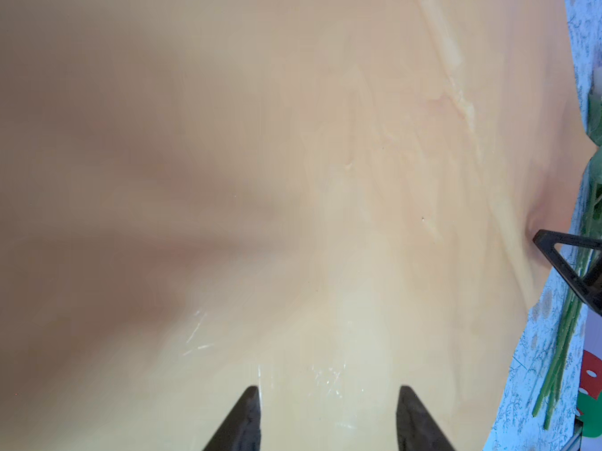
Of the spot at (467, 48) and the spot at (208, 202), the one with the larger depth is the spot at (467, 48).
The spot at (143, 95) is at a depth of 11.2 centimeters.
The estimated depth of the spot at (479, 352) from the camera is 26.5 centimeters.
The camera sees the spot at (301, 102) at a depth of 14.6 centimeters.
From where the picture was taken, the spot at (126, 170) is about 11.1 centimeters away.
